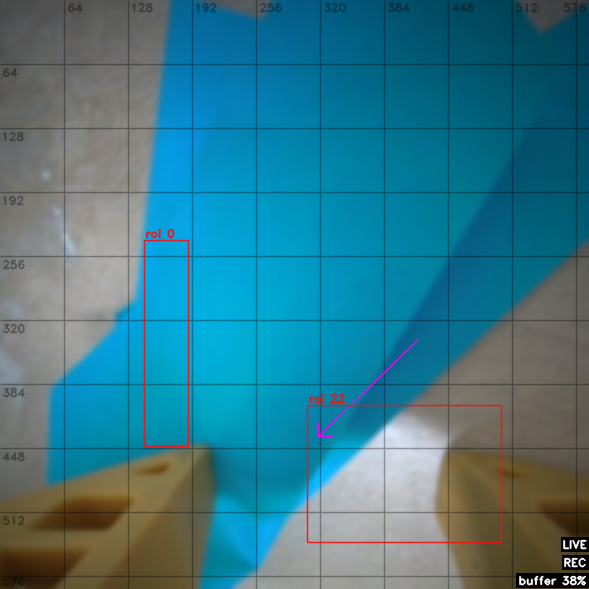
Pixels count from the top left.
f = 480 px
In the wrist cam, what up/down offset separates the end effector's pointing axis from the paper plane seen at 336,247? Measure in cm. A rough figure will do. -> From the hand camera's perspective, the paper plane seen at 336,247 is offset from the gripper centerline by 5 cm up.
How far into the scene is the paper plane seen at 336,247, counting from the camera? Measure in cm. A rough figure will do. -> The paper plane seen at 336,247 sits 7 cm from the camera.
